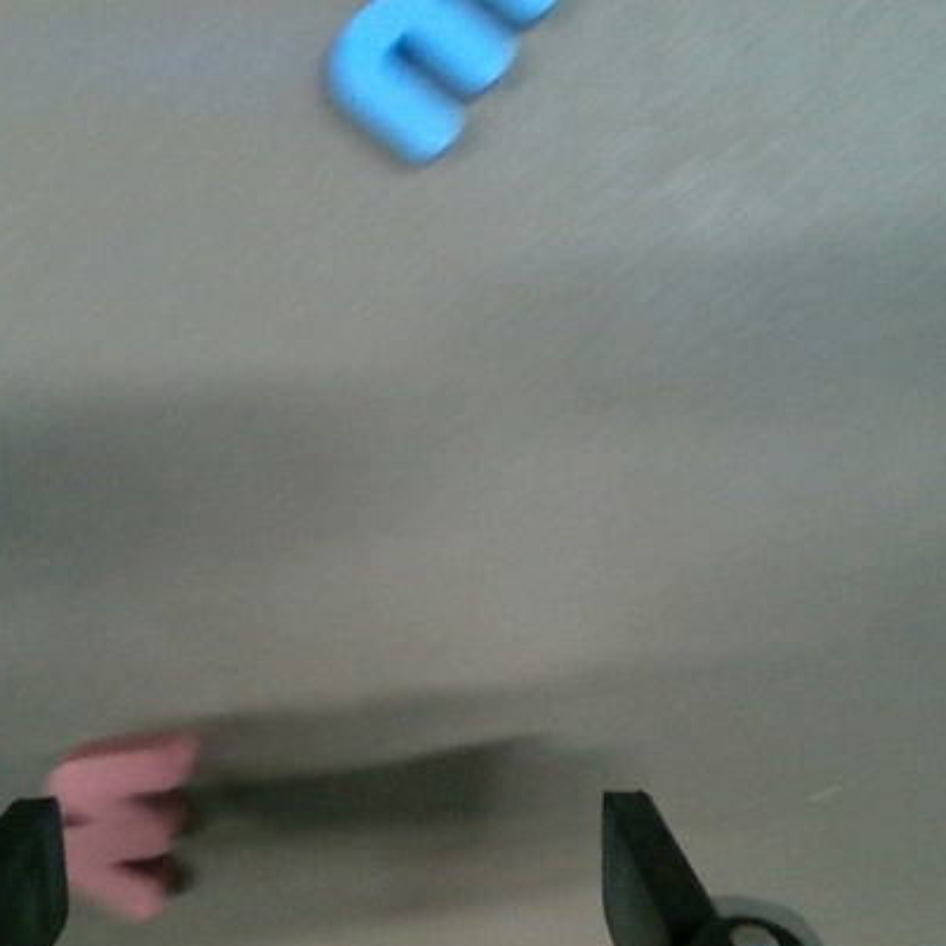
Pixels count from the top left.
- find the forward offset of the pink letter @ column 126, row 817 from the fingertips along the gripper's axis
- 0.006 m
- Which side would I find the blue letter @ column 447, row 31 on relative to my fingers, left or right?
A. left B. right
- B.
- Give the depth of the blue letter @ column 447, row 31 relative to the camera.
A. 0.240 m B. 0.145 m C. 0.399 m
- B.
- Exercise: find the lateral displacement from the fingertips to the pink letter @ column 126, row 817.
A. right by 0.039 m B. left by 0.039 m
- B.
